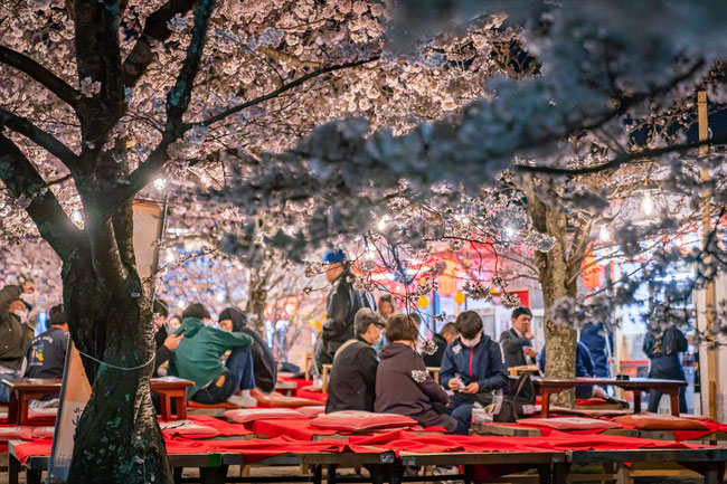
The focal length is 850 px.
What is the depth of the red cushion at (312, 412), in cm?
923.4
